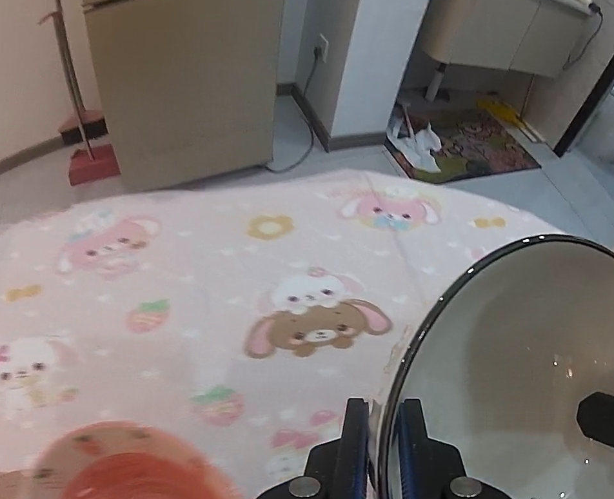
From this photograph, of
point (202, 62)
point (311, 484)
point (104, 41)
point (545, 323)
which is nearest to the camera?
point (311, 484)

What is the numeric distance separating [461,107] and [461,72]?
0.206 metres

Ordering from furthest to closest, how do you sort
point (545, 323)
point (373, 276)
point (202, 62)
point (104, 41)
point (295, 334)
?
1. point (202, 62)
2. point (104, 41)
3. point (373, 276)
4. point (295, 334)
5. point (545, 323)

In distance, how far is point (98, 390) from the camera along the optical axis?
0.729 ft

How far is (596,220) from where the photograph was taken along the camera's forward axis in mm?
1497

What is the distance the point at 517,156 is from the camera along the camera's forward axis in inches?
65.82

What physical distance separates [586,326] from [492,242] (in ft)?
0.732

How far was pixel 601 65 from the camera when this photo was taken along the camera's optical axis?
1327 millimetres

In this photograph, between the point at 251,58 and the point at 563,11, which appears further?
the point at 563,11

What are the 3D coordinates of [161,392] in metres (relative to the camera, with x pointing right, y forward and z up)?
(-0.094, 0.226, -0.085)

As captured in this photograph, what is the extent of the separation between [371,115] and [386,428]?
4.860ft

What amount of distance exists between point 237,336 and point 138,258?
0.103 meters

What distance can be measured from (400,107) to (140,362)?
69.90 inches

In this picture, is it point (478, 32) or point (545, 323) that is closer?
point (545, 323)

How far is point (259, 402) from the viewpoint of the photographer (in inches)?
8.97

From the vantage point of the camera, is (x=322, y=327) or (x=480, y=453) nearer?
(x=480, y=453)

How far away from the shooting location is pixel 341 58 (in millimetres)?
1241

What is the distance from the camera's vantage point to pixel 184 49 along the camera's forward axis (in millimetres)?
927

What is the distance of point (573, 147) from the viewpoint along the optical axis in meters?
1.802

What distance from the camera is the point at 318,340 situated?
25.6cm

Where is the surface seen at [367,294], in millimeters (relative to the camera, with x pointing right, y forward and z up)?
(43, 281, -33)

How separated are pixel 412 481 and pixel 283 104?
1.774 m

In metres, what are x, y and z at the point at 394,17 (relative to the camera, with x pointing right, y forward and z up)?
(0.241, 1.106, 0.761)
